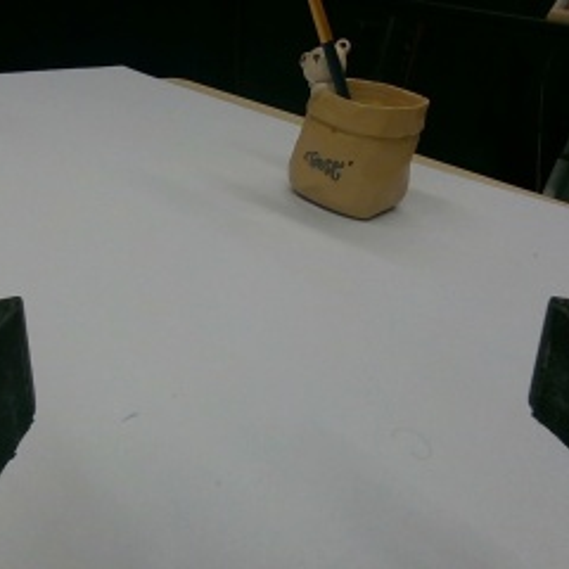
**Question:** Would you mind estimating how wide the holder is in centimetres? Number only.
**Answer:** 7.4

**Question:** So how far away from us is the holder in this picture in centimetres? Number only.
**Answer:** 32.6

